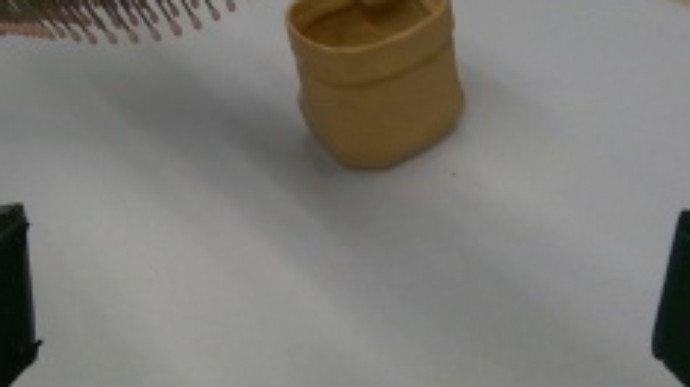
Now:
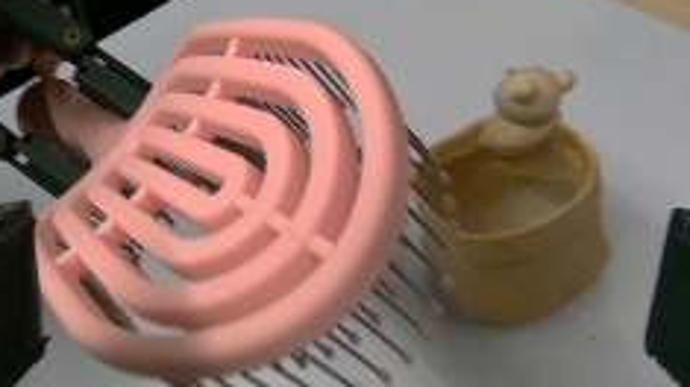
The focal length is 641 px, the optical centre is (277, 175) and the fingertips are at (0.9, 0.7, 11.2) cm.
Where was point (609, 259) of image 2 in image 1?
[465, 111]
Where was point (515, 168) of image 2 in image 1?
[380, 29]
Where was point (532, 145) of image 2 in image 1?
out of view
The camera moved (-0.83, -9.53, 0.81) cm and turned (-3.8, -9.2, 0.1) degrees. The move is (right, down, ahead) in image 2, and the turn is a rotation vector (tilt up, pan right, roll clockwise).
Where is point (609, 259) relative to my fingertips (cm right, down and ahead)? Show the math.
Match in image 1: (465, 111)
Lens distortion: small
With the camera's turn undone = (465, 111) rotated by (3.8, 9.2, -0.1) degrees = (586, 62)
Parallax in y = 62 − 259 = -197 px
Pixels from centre = 62 − 175 = -113 px
Depth = (focal length × move down − pixels from centre × move ahead) / parallax = (641 × (-9.53) − (-113) × 0.81) / (-197) = (-6108.73 − (-91.53)) / (-197) = -6017.2 / (-197) = 30.5 cm
Right of the camera = (x − centre x) × depth / focal length = (609 − 277) × 30.5 / 641 = 15.8 cm
Down from the camera = (y − centre y) × depth / focal length = (259 − 175) × 30.5 / 641 = 4.0 cm
Offset = (right, down, depth) − fingertips = (15.8, 4.0, 30.5) − (0.9, 0.7, 11.2) = (14.9, 3.3, 19.3) cm
Between the fingers? no
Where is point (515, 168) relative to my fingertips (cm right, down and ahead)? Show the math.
Match in image 1: (380, 29)
Lens distortion: small
With the camera's turn undone = (380, 29) rotated by (3.8, 9.2, -0.1) degrees = (492, -24)
Parallax in y = -24 − 168 = -192 px
Pixels from centre = -24 − 175 = -199 px
Depth = (focal length × move down − pixels from centre × move ahead) / parallax = (641 × (-9.53) − (-199) × 0.81) / (-192) = (-6108.73 − (-161.19)) / (-192) = -5947.54 / (-192) = 31.0 cm
Right of the camera = (x − centre x) × depth / focal length = (515 − 277) × 31.0 / 641 = 11.5 cm
Down from the camera = (y − centre y) × depth / focal length = (168 − 175) × 31.0 / 641 = -0.3 cm
Offset = (right, down, depth) − fingertips = (11.5, -0.3, 31.0) − (0.9, 0.7, 11.2) = (10.6, -1.0, 19.8) cm
Between the fingers? no
